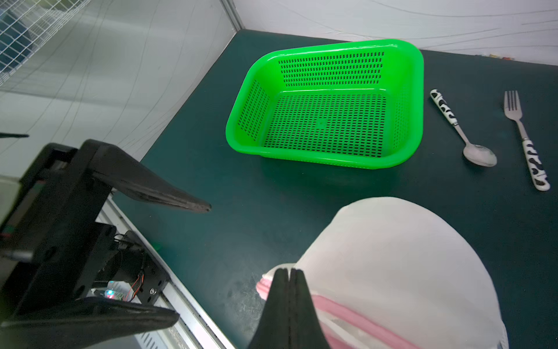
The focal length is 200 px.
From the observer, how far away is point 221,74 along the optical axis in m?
0.714

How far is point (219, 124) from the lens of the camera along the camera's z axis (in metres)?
0.607

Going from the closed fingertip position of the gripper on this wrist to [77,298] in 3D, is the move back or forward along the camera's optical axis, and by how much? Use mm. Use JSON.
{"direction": "forward", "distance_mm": 31}

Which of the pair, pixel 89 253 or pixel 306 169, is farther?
pixel 306 169

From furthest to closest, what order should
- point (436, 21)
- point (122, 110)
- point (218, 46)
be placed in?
point (218, 46), point (122, 110), point (436, 21)

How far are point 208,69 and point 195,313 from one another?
73.3 centimetres

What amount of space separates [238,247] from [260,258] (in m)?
0.057

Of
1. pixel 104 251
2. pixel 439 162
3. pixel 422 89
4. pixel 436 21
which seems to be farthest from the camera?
pixel 436 21

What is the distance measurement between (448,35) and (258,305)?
69.6cm

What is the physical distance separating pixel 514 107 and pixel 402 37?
29.1 centimetres

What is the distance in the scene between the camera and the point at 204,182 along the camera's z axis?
20.88 inches

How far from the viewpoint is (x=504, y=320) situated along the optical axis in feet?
0.888

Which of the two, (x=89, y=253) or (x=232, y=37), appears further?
(x=232, y=37)

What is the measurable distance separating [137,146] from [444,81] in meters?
0.896

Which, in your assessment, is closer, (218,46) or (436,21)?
(436,21)

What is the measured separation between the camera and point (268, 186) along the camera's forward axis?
46.5 centimetres

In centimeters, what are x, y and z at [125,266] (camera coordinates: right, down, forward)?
(-35.1, 19.7, 42.6)

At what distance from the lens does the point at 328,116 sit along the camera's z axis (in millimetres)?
489

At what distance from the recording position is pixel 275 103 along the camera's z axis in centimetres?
56.1

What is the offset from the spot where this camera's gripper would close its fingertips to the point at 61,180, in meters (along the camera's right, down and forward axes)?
(-0.140, -0.044, 0.025)

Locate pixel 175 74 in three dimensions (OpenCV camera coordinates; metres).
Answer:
(-0.379, -0.302, 0.666)

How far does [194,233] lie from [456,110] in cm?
63.6

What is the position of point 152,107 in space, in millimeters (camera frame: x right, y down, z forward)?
(-445, -193, 651)

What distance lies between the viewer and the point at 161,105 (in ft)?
2.191

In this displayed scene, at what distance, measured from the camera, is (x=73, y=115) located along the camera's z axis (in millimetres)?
514

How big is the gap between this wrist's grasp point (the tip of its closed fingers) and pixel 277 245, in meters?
0.322

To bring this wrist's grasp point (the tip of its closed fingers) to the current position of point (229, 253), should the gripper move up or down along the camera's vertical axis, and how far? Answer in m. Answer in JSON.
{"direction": "down", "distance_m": 0.119}
